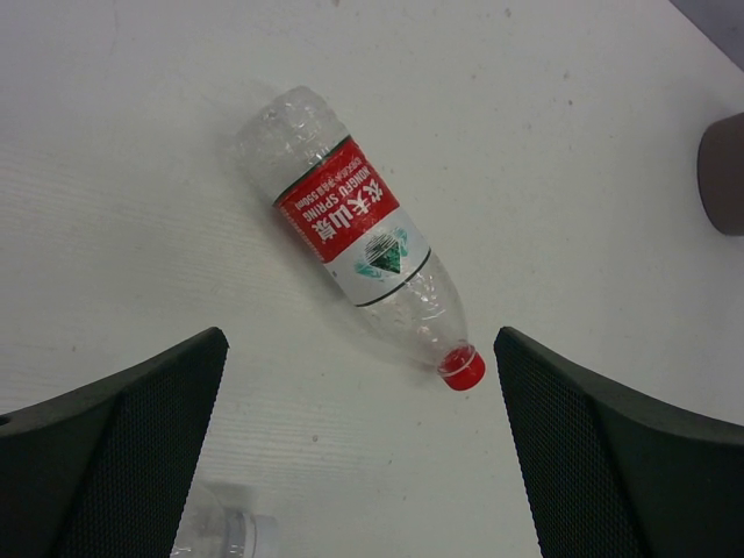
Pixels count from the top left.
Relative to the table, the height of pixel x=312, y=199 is 5.2 cm.
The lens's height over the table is 28.9 cm.
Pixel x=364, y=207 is 6.1 cm above the table.
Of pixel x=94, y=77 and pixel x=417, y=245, pixel x=94, y=77 is lower.
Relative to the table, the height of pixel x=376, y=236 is 5.9 cm.
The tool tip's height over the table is 15.6 cm.
